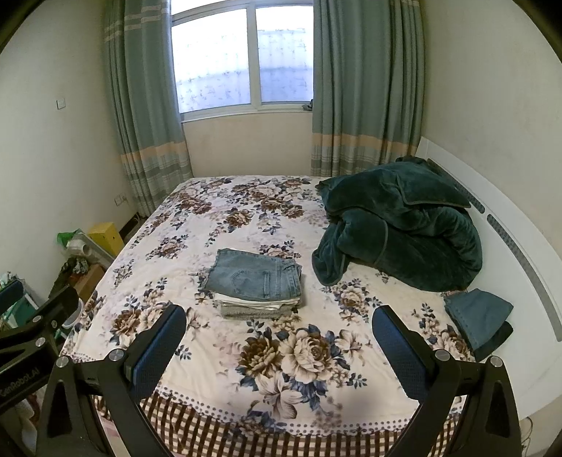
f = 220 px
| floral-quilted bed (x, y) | 309,363 |
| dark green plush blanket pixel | 400,228 |
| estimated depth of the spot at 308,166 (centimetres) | 186.9 |
